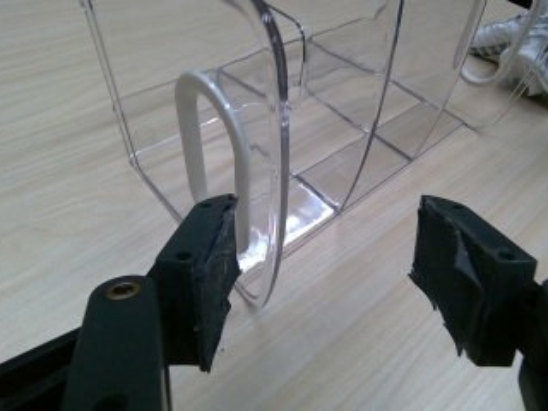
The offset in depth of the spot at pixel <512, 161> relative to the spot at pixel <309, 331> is 9.5 centimeters.
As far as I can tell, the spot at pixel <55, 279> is 19.3 centimeters from the camera.
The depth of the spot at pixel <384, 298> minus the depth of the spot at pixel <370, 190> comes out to -5.1 centimeters.
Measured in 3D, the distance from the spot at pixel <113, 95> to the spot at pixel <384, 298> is 24.8 centimeters.
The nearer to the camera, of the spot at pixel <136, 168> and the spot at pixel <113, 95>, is the spot at pixel <136, 168>.
